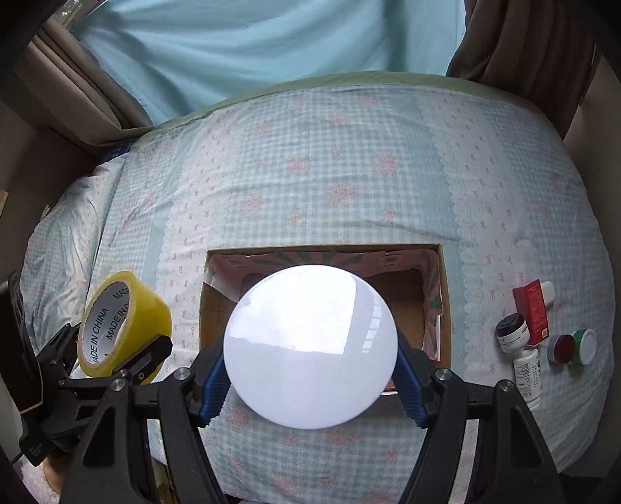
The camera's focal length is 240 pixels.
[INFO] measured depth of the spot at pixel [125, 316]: 176 millimetres
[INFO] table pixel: not in this picture
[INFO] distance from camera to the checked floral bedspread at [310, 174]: 427 millimetres
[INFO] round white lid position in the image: [310, 352]
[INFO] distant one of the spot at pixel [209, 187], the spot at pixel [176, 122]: the spot at pixel [176, 122]
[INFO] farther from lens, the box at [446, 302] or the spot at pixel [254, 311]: the box at [446, 302]
